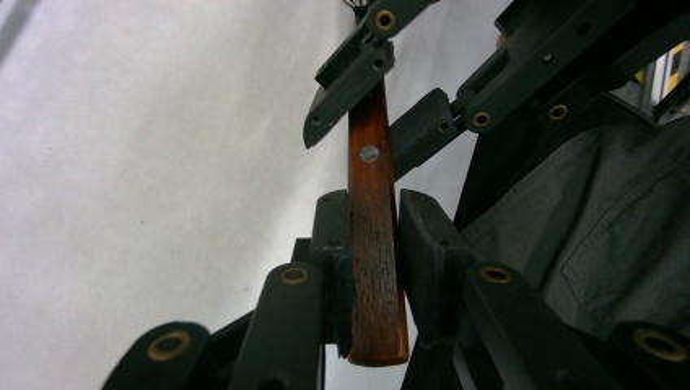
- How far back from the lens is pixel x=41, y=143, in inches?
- Around 6.1 in
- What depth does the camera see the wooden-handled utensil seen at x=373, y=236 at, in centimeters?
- Around 9.0 cm
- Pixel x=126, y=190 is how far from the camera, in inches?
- Around 6.3 in
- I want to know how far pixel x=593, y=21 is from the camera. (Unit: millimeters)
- Around 92 mm
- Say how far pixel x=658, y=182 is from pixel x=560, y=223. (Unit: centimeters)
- Around 6.8 cm
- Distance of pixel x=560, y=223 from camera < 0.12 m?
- No
